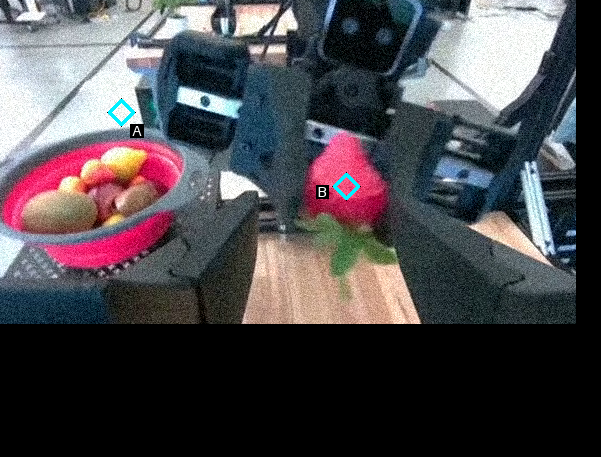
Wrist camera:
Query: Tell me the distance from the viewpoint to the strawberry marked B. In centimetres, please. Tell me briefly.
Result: From the viewpoint of this photo, the strawberry marked B is 12.2 centimetres away.
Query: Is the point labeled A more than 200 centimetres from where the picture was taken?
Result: yes
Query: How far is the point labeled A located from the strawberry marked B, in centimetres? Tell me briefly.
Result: Straight-line distance, the point labeled A to the strawberry marked B: 328.5 centimetres.
